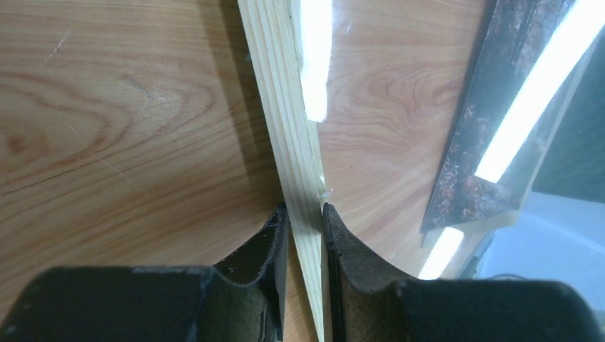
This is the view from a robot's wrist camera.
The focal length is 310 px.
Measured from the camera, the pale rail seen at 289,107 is 12.7 cm away.
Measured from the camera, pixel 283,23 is 11.6 cm away.
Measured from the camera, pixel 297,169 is 13.6 cm away.
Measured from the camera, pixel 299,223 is 14.5 cm away.
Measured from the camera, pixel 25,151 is 7.8 cm away.
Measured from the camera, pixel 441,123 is 28.8 cm away.
